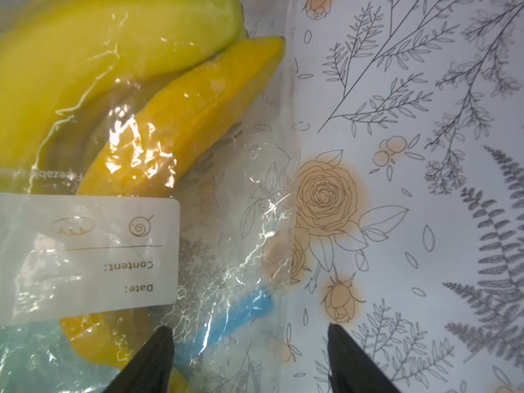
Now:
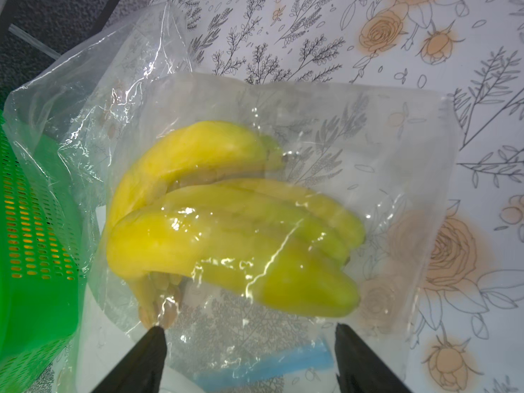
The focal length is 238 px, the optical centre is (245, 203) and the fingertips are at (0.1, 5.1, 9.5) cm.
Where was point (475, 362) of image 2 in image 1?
[360, 292]
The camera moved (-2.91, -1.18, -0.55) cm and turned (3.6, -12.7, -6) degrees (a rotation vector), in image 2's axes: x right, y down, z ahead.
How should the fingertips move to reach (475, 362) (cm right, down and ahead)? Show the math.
Same point in image 1: (360, 292)
Lens distortion: small
Corrected for the turn = (360, 292) rotated by (-3.6, 12.7, 6) degrees = (426, 341)
Disparity in x = 426 - 475 = -49 px
Pixels from centre = 426 - 245 = 181 px
Depth = (focal length * move right - pixels from centre * move ahead) / disparity = (238 * (-2.91) - 181 * (-0.55)) / (-49) = (-692.58 - (-99.55)) / (-49) = -593.03 / (-49) = 12.1 cm
Right of the camera: about 11.7 cm
Down from the camera: about 7.6 cm
Offset = (right, down, depth) - fingertips = (11.7, 7.6, 12.1) - (0.1, 5.1, 9.5) = (11.6, 2.5, 2.6) cm
Would closing now pinch that exact spot? no
